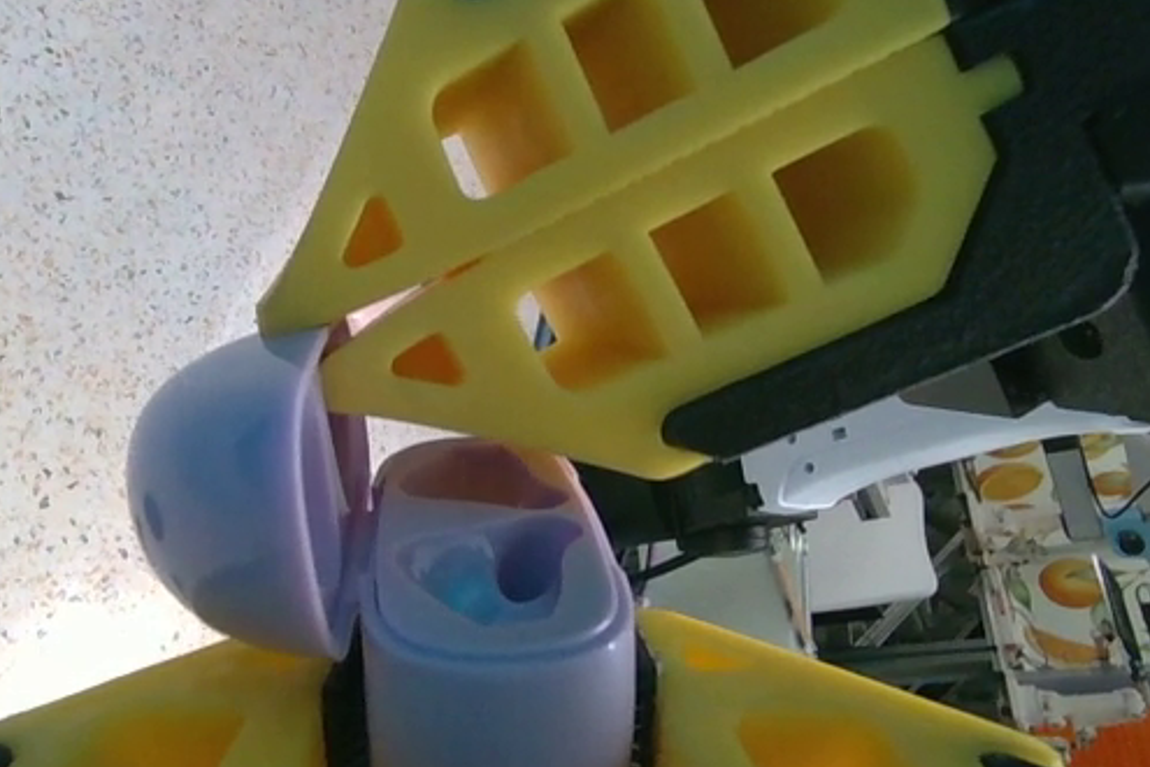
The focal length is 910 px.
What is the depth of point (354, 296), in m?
0.079
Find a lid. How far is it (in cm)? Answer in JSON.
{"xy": [245, 475], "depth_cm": 6.6}
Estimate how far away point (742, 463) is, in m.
0.503
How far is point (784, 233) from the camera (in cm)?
7.3
